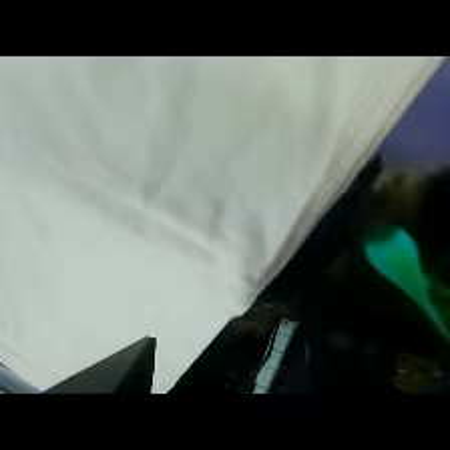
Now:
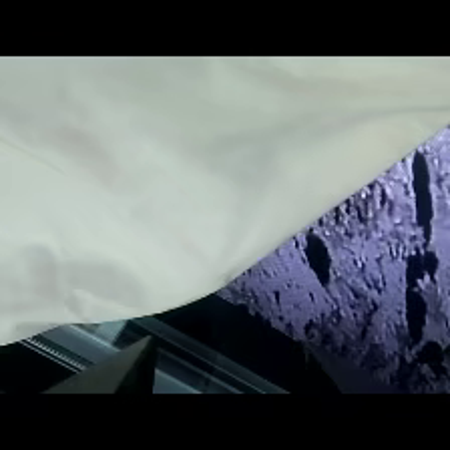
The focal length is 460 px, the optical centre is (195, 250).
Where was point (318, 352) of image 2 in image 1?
on the gripper
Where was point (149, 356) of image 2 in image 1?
on the gripper
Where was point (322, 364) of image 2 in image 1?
on the gripper
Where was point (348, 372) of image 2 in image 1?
on the gripper
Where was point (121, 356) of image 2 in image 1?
on the gripper
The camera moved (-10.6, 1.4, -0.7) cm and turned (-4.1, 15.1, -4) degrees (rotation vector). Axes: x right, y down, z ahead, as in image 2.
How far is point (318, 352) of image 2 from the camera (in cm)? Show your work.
Match in image 1: it moves with the camera, so can't triangulate
Depth ≈ 15.1 cm
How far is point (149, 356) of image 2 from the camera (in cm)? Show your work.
Match in image 1: it moves with the camera, so can't triangulate
Depth ≈ 15.6 cm
